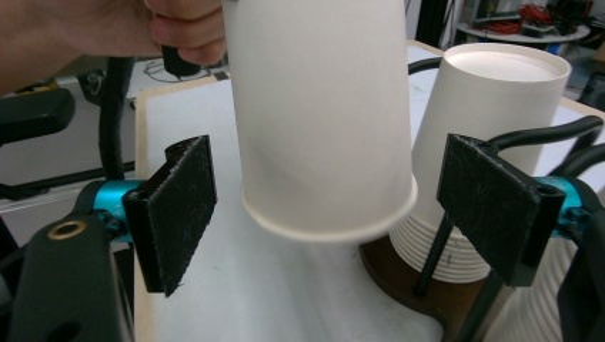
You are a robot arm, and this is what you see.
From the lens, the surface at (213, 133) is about 38.5 cm away.
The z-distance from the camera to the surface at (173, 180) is 8.0 cm.
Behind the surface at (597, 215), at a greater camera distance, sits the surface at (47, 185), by 109.2 cm.
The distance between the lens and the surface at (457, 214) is 9.8 cm.
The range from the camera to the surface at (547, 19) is 247.9 cm.
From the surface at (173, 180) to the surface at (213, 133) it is 31.9 cm.
